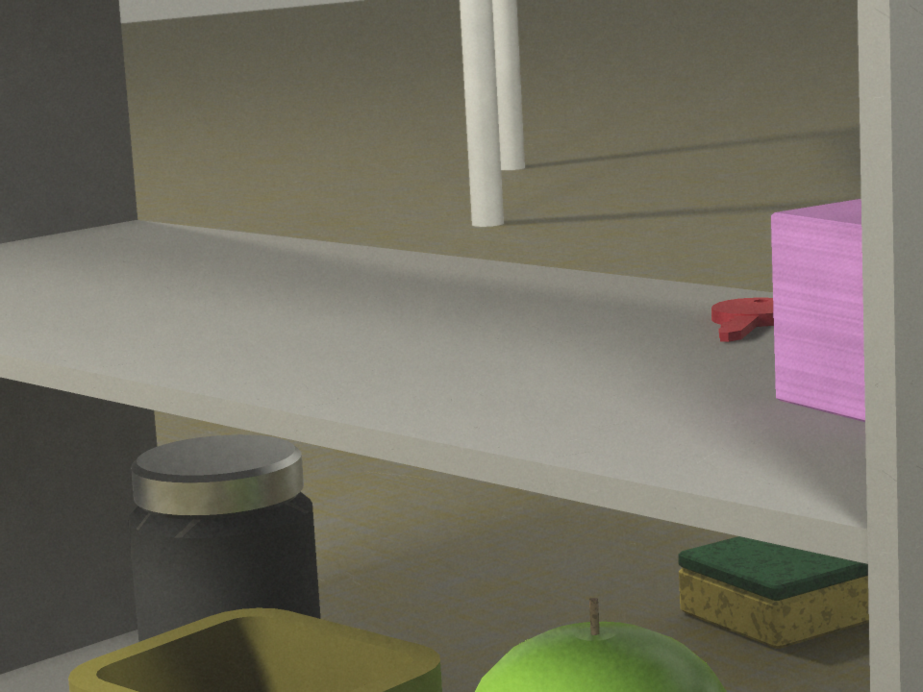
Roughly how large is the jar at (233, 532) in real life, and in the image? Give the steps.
Actual span ≈ 6.1 cm
Edges: (129, 542), (313, 526)
Span in pixels = √((313 - 129)² + (542 - 526)²) = 185 px
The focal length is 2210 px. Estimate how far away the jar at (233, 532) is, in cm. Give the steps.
Depth = focal length × actual span / span in pixels = 2210 × 6.1 / 185 = 72.9 cm
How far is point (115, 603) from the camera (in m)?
0.872
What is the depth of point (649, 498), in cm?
44.4
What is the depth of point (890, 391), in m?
0.396
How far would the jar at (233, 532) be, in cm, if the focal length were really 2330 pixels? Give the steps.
Depth = focal length × actual span / span in pixels = 2330 × 6.1 / 185 = 76.8 cm
